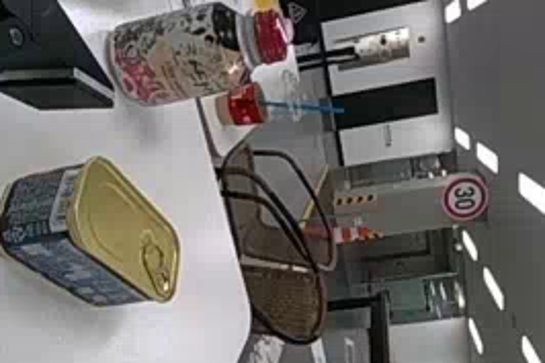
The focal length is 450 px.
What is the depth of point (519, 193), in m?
5.201
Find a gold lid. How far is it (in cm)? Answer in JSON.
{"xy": [119, 228], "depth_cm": 24.7}
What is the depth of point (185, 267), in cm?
42.2
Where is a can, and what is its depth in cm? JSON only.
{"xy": [80, 228], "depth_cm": 21.5}
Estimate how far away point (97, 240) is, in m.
0.226
